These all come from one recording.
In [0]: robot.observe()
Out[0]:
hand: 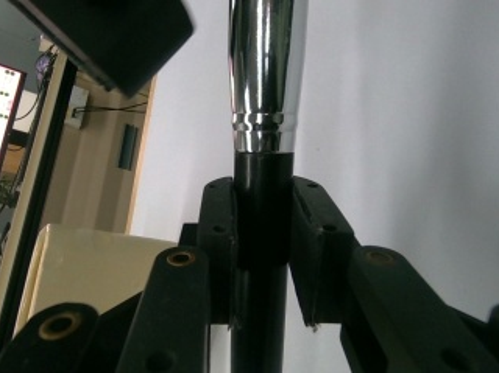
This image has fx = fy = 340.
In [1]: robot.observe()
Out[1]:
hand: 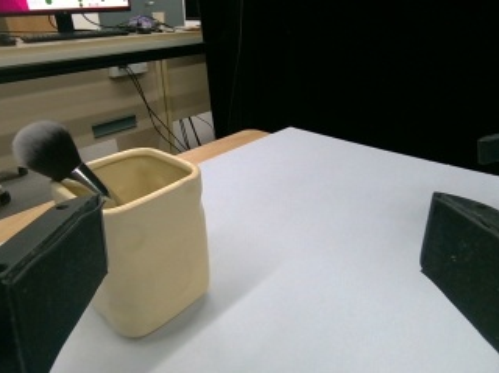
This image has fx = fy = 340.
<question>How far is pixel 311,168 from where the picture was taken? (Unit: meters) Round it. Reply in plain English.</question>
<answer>That's 0.48 meters.</answer>
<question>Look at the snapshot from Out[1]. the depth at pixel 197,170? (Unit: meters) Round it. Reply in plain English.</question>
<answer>It's roughly 0.22 meters from the lens.</answer>
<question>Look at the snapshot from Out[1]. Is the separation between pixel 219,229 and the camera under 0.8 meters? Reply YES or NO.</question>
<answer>YES</answer>
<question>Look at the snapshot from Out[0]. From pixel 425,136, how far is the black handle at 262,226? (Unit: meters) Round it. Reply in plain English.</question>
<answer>Just about 0.09 meters.</answer>
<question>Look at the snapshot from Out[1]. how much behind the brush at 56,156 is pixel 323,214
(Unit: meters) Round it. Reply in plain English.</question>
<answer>Something like 0.17 meters.</answer>
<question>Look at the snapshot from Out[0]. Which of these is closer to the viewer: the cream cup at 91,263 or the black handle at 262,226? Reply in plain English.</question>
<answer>The black handle is closer to the camera.</answer>
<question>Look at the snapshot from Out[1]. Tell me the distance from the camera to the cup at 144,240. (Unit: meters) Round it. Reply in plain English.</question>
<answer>Depth: 0.20 meters.</answer>
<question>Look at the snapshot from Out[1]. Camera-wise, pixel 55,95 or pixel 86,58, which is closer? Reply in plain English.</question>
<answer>Pixel 86,58 sits closer.</answer>
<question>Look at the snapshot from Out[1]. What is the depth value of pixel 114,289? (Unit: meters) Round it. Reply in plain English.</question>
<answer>0.21 meters.</answer>
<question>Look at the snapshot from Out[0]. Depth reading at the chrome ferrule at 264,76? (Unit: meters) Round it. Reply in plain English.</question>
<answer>I'd say 0.08 meters.</answer>
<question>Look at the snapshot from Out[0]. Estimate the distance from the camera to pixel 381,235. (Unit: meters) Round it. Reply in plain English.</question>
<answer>Roughly 0.14 meters from the viewpoint.</answer>
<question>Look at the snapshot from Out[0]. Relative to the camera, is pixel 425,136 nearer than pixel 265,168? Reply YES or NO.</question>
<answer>NO</answer>
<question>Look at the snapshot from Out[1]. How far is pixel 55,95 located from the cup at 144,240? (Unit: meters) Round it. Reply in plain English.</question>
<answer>That's roughly 1.31 meters.</answer>
